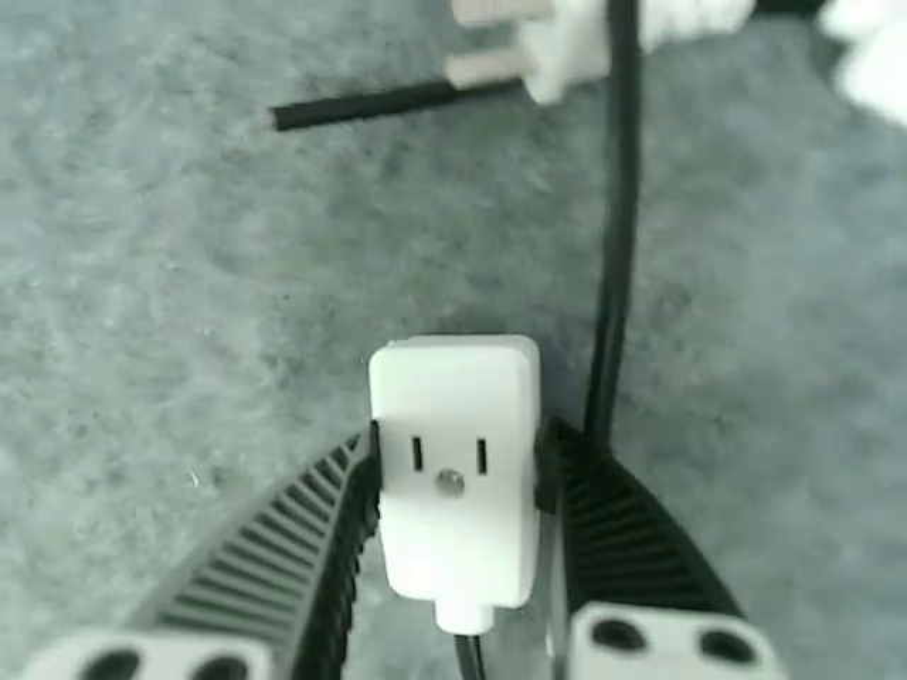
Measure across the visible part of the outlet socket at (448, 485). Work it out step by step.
Actual span ≈ 2.7 cm
Edges: (384, 485), (534, 485)
Apparent span = 534 - 384 = 150 px
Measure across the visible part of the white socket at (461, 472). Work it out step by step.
Actual span ≈ 2.7 cm
Edges: (382, 474), (533, 471)
Apparent span = sqrt((533 - 382)^2 + (474 - 471)^2) = 151 px
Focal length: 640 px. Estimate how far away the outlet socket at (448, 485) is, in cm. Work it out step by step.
Distance from the camera = focal length * actual span / apparent span = 640 * 2.7 / 150 = 11.5 cm
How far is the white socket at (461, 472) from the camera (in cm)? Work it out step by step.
Distance from the camera = focal length * actual span / apparent span = 640 * 2.7 / 151 = 11.4 cm
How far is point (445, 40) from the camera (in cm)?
12.5
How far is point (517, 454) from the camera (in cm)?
10.9
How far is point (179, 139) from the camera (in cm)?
13.4
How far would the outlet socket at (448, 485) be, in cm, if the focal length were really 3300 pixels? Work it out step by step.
Distance from the camera = focal length * actual span / apparent span = 3300 * 2.7 / 150 = 59.4 cm
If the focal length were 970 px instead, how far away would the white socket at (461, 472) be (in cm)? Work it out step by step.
Distance from the camera = focal length * actual span / apparent span = 970 * 2.7 / 151 = 17.3 cm
